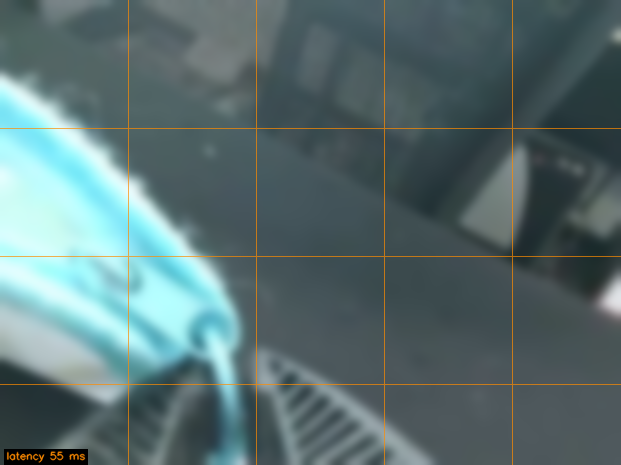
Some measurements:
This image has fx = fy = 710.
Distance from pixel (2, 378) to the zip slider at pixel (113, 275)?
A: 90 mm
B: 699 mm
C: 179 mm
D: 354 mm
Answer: C
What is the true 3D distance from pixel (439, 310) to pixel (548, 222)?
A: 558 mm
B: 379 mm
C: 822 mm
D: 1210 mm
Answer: D
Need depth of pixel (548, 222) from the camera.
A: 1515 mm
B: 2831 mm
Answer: A
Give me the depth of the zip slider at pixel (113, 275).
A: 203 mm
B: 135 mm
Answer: B
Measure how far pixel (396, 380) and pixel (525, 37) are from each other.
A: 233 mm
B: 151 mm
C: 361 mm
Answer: A
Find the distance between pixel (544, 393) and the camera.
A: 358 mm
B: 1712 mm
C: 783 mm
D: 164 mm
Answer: A
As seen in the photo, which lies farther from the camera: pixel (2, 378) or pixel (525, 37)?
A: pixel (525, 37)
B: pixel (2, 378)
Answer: A
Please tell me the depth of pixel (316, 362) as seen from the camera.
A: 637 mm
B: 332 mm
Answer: B
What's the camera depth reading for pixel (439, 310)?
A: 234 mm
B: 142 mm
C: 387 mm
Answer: C
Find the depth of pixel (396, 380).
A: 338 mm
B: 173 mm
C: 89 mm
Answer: A
